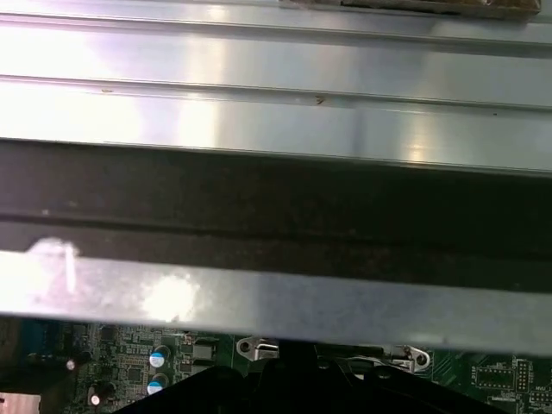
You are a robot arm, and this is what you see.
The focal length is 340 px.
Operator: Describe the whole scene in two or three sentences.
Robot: Shiny silver metal with long ridges fills the top of the view, with a dark band beneath it and another smooth metal strip below that. Along the bottom edge, part of a green circuit board with small electronic components is visible. A dark black shape, possibly part of the gripper, covers some of the board at the bottom centre.
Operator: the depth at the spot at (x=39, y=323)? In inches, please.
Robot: About 7.1 inches from the camera.
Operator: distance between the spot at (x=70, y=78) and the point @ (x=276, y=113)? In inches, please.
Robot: 5.3 inches or so.
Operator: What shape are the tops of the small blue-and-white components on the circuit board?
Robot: Round
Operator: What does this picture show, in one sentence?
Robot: It shows a close view of silver metal bars or panels running across the frame, with a green circuit board partly visible below them.
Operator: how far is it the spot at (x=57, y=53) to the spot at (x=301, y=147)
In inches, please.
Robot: Estimated: 6.6 inches.
